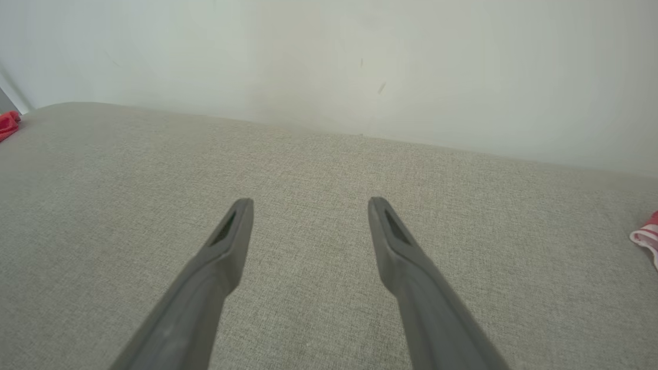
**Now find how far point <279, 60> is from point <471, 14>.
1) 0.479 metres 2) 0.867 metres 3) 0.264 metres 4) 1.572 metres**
3

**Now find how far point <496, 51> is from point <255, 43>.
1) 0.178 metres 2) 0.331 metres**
2

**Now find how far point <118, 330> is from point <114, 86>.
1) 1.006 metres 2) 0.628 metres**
2

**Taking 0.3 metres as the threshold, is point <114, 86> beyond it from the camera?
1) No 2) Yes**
2

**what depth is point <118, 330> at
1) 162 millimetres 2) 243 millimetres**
1

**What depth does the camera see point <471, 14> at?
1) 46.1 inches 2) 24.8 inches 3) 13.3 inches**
3

